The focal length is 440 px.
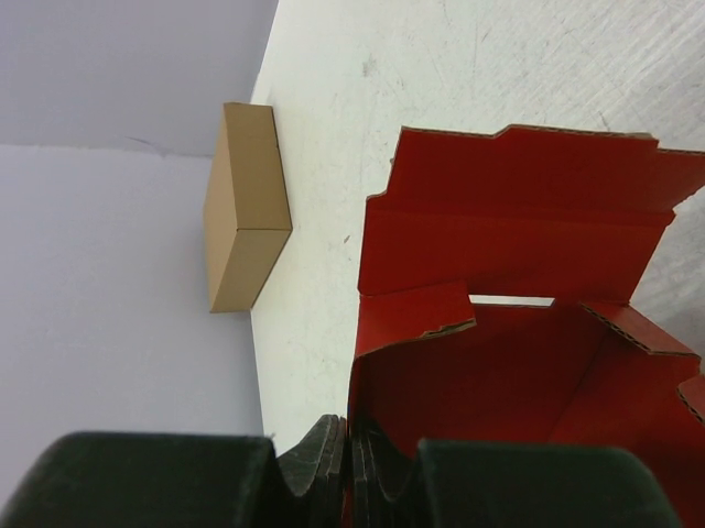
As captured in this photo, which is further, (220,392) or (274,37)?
(220,392)

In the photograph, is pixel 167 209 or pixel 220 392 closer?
pixel 220 392

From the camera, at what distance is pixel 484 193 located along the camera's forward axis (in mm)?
97

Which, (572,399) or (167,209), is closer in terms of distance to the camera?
(572,399)

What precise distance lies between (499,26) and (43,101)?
704 millimetres

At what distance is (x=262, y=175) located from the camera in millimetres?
498

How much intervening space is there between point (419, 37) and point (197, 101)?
559 millimetres

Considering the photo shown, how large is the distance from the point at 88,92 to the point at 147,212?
0.662 ft

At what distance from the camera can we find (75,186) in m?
0.720

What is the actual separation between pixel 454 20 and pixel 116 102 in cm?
63.0

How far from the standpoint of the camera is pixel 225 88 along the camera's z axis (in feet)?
2.278

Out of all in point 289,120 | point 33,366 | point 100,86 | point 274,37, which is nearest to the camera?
point 289,120

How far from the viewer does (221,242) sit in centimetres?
55.2

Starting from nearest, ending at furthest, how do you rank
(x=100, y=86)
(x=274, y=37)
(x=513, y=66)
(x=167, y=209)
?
(x=513, y=66), (x=274, y=37), (x=100, y=86), (x=167, y=209)

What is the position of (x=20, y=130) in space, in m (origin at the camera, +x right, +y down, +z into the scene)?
(-0.525, -0.211, 0.682)

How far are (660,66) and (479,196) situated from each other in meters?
0.085

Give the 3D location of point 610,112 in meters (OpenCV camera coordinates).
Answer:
(0.088, -0.051, 0.145)

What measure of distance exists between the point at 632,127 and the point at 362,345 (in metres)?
0.115

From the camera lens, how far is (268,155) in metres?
0.513

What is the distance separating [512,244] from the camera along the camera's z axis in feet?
0.360

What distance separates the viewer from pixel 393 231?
0.105 meters

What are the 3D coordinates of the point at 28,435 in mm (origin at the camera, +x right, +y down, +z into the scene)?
(-425, 228, 566)

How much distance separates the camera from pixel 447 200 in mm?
99
